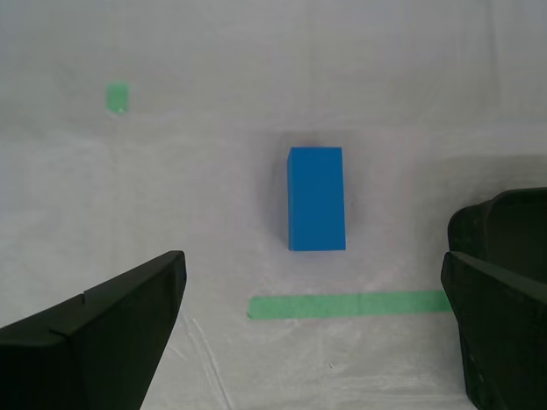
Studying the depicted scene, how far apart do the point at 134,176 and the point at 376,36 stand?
0.817ft

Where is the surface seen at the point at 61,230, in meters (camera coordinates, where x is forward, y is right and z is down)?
(0.284, -0.174, 0.021)

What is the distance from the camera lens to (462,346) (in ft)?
0.94

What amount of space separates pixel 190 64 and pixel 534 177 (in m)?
0.33

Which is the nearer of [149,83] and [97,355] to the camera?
[97,355]

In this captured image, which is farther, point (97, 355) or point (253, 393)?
point (253, 393)

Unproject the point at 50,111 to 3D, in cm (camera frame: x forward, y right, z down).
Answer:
(29.6, -19.0, -8.0)

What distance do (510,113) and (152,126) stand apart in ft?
1.06

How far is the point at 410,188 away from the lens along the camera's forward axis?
0.30 metres

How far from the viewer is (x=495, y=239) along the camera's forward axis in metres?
0.30

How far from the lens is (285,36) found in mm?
311

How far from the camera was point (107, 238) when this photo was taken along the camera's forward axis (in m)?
0.28

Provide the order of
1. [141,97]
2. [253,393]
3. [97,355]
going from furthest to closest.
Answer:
[141,97]
[253,393]
[97,355]

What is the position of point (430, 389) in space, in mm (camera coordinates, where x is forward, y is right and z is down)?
(284, 132, 155)

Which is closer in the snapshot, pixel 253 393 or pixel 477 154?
pixel 253 393

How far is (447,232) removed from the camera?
30.0cm

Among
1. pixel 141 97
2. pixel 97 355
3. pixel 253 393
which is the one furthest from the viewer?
pixel 141 97

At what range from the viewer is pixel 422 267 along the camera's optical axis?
0.29 m

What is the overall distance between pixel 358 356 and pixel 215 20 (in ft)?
1.04

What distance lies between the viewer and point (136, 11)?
308mm

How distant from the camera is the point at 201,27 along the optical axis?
30.9 centimetres

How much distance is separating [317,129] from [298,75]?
2.02 inches

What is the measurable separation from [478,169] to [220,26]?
26.5 cm
